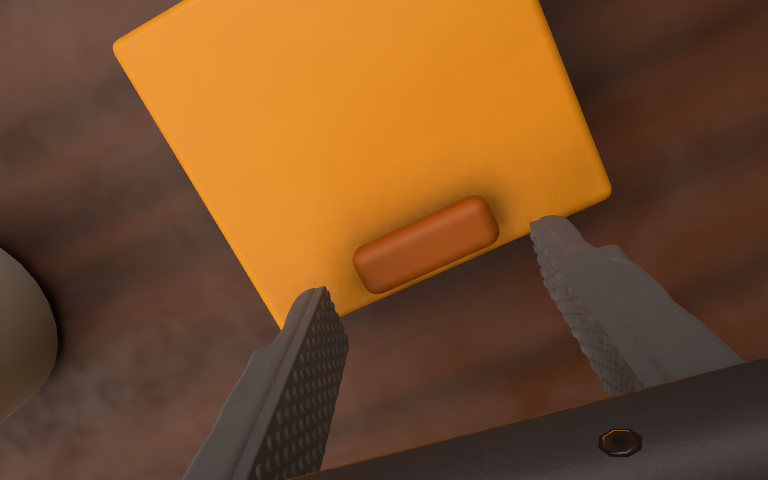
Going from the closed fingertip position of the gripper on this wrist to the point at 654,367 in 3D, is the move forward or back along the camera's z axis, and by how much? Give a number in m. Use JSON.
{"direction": "back", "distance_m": 0.094}

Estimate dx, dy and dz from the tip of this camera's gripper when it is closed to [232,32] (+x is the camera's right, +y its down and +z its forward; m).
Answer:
(-0.065, -0.081, -0.008)

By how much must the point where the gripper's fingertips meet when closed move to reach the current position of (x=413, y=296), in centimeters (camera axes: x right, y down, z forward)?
(-0.3, 1.2, 8.6)

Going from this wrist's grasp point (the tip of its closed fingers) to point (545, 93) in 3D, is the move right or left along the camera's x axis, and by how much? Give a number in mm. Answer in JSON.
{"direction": "right", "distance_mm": 35}

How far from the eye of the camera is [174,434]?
302 mm

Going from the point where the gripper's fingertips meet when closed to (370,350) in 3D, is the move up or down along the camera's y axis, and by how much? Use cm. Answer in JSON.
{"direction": "down", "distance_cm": 4.0}

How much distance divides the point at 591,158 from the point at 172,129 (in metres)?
0.14

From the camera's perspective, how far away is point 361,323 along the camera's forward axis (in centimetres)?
27.6

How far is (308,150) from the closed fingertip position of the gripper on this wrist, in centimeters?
6.2

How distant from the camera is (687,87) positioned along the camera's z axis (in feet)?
0.77

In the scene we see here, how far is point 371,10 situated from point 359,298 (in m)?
0.10

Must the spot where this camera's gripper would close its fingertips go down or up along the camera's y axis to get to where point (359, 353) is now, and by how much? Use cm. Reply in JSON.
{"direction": "down", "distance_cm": 4.2}

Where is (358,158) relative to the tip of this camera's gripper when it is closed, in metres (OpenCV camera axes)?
(-0.026, -0.043, 0.002)

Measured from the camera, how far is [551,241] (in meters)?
0.15

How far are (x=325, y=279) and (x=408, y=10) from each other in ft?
0.31

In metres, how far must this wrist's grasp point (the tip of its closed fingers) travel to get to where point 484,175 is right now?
0.04

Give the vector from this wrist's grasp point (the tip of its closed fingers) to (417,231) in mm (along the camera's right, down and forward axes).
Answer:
(-6, -18, -4)

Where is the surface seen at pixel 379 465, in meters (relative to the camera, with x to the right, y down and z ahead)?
(-0.001, 0.030, 0.073)

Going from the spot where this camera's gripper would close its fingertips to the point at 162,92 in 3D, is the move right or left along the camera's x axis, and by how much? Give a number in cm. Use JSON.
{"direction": "left", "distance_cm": 9.0}

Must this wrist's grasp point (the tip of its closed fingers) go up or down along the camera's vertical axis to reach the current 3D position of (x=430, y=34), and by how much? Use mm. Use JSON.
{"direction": "up", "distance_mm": 80}
